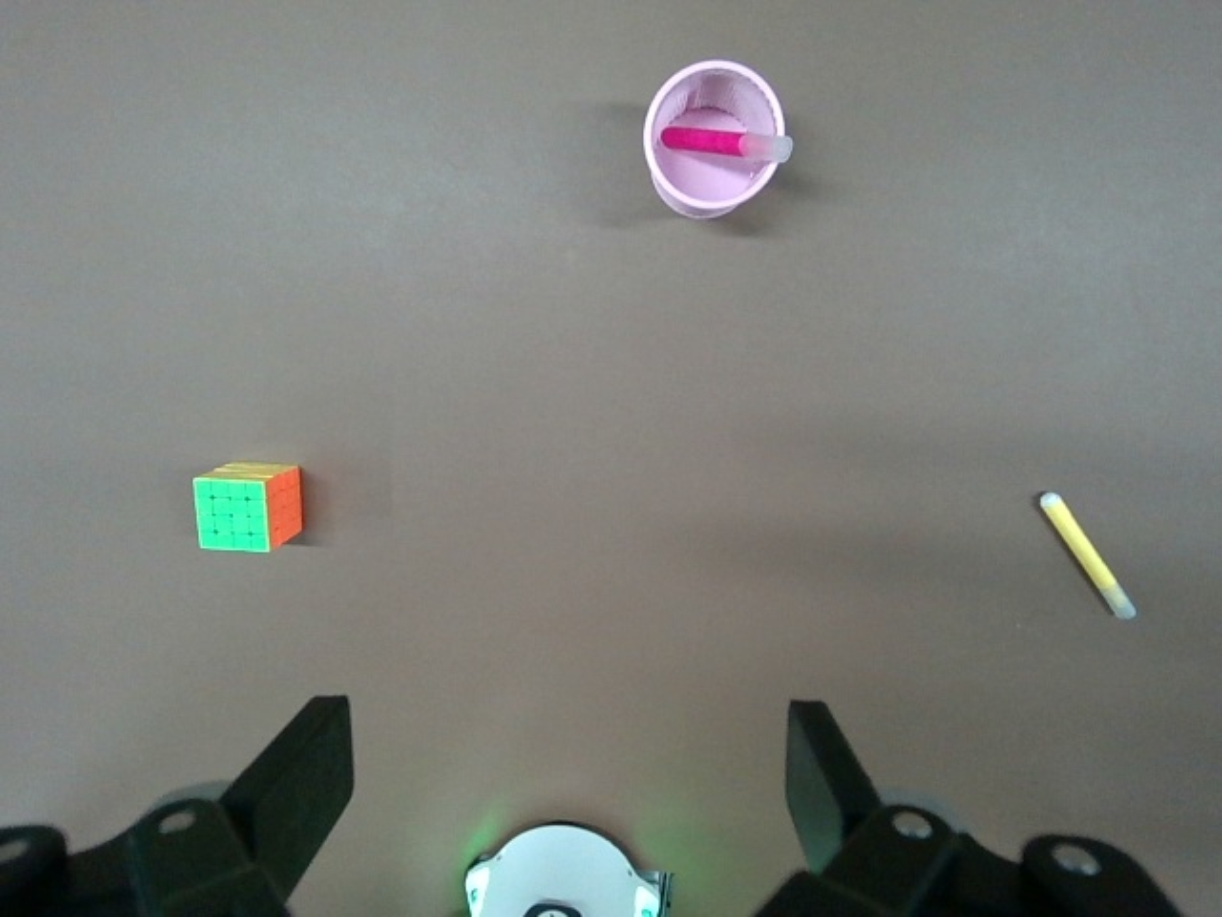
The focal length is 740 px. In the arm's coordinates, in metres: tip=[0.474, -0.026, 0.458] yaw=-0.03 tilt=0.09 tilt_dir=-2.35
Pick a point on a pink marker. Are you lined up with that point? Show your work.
Pink marker: at (760, 148)
Spot straight below the gripper: (640, 454)
Gap right in the image ≈ 0.083 m
Gap up in the image ≈ 0.213 m
Image right, in the arm's axes = (cos(yaw), sin(yaw)) = (cos(-0.03), sin(-0.03)) = (1.000, -0.030)
Image up, in the arm's axes = (-sin(yaw), cos(yaw)) = (0.030, 1.000)
Move = gap right × image right + gap up × image up = 0.083 × (1.000, -0.030) + 0.213 × (0.030, 1.000) = (0.089, 0.211) m
New position = tip + move = (0.474, -0.026) + (0.089, 0.211) = (0.563, 0.185) m
Length of the move = √(0.089² + 0.211²) = 0.229 m
Lined up (within 0.02 m)? 0.229 ≥ 0.02, so no
